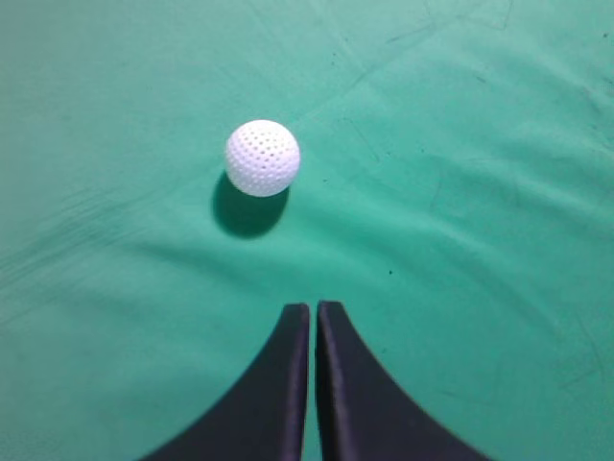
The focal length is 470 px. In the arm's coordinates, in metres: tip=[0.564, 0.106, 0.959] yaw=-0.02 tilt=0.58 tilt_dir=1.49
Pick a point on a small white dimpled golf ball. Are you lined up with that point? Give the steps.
Small white dimpled golf ball: at (263, 153)
Where the gripper would land: (300, 327)
Offset right in the image ≈ -0.021 m
Offset up in the image ≈ 0.085 m
Image right, in the arm's axes = (cos(yaw), sin(yaw)) = (cos(-0.02), sin(-0.02)) = (1.000, -0.020)
Image up, in the arm's axes = (-sin(yaw), cos(yaw)) = (0.020, 1.000)
Move = offset right × image right + offset up × image up = -0.021 × (1.000, -0.020) + 0.085 × (0.020, 1.000) = (-0.019, 0.085) m
Target = tip + move = (0.564, 0.106) + (-0.019, 0.085) = (0.545, 0.191) m
Distance to move = √((-0.019)² + 0.085²) = 0.087 m
Lined up (within 0.02 m)? 0.087 ≥ 0.02, so no
